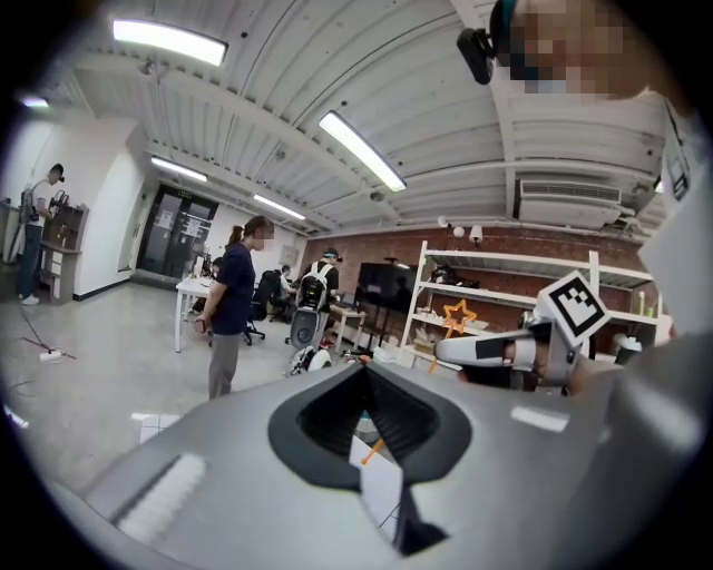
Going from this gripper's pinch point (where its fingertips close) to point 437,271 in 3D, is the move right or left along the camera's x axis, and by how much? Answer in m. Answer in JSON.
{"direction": "right", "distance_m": 0.997}

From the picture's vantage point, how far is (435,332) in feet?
7.689

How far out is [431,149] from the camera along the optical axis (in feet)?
5.002

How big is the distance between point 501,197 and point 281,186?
154.39 inches

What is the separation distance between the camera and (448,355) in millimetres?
168

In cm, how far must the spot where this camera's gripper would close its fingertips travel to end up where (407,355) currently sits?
272.0

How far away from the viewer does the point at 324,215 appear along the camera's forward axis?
4.149 m

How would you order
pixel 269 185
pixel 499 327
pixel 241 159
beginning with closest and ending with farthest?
pixel 499 327 → pixel 241 159 → pixel 269 185

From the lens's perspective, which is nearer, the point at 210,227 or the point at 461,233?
the point at 461,233

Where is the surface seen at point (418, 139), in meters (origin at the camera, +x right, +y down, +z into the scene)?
(0.648, -1.583, 1.447)

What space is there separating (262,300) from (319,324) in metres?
1.152

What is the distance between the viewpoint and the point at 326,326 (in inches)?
104.29

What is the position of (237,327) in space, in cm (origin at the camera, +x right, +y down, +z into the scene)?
(-79.4, 29.0, 94.3)

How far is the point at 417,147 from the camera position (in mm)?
1559

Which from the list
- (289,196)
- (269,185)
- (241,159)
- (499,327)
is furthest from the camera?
(289,196)

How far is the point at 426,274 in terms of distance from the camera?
2363 millimetres

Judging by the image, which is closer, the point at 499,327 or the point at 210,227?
the point at 499,327

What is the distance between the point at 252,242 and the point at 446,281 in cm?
203.4

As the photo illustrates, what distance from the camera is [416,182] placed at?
2.175 metres

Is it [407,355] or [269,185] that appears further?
[269,185]

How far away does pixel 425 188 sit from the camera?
7.425 ft

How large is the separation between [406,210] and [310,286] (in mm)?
2351

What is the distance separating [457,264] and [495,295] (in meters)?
0.882

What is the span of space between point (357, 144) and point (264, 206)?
11.266ft

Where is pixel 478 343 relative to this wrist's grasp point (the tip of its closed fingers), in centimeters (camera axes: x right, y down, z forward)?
(11.7, 0.9, 3.9)

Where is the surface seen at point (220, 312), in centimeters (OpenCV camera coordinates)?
(-86.7, 17.9, 86.6)

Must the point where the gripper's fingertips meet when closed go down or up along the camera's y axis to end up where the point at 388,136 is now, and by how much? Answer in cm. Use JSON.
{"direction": "up", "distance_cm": 170.7}
